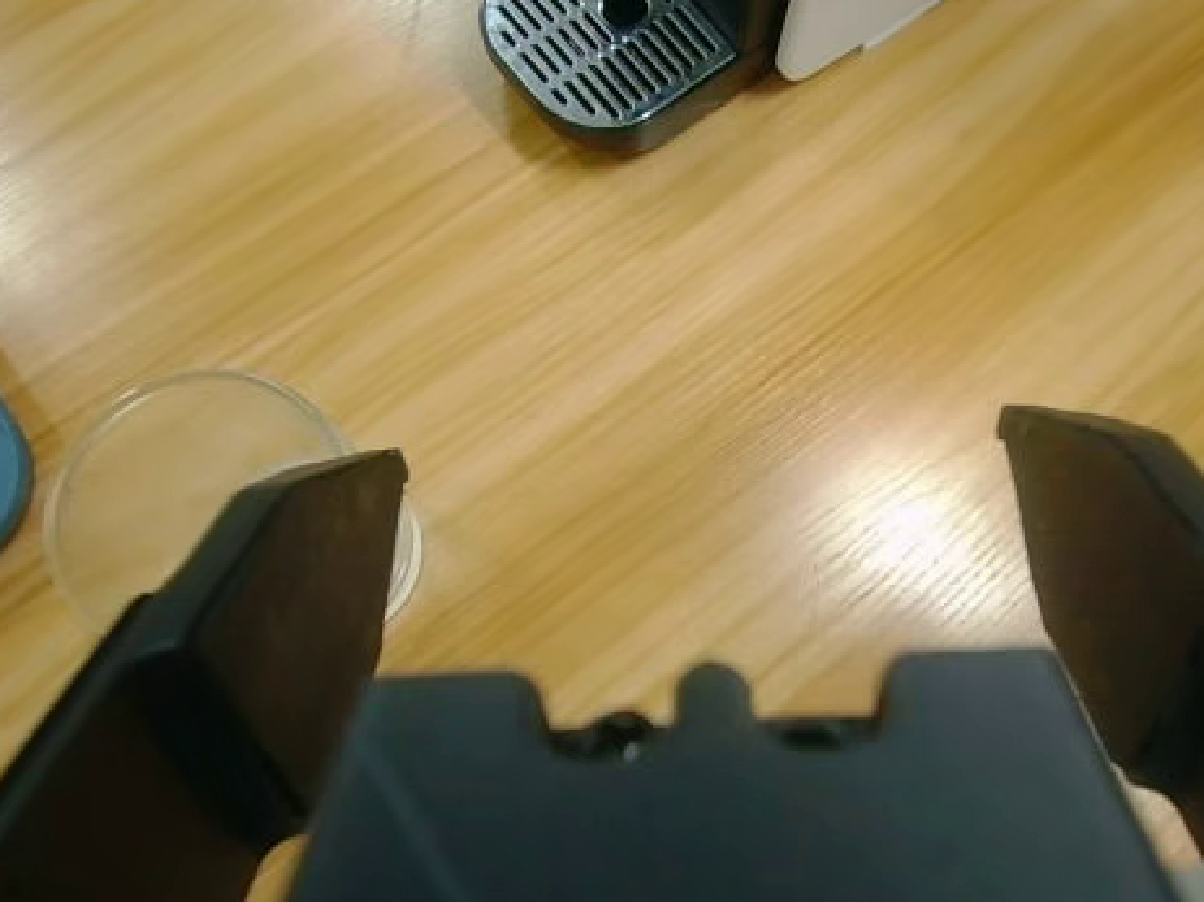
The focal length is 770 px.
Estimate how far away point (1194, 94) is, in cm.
34.5
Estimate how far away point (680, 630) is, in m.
0.280
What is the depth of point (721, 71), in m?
0.297
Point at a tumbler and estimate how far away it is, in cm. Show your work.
Location: (193, 489)
Edge pixels: (46, 558), (286, 388)
Size in pixels = sqrt((286 - 46)^2 + (558 - 388)^2) = 294 px
Physical size: about 9.8 cm
Depth = focal length * physical size / size in pixels = 770 * 9.8 / 294 = 25.7 cm
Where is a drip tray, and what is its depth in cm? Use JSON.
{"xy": [625, 27], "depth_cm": 29.5}
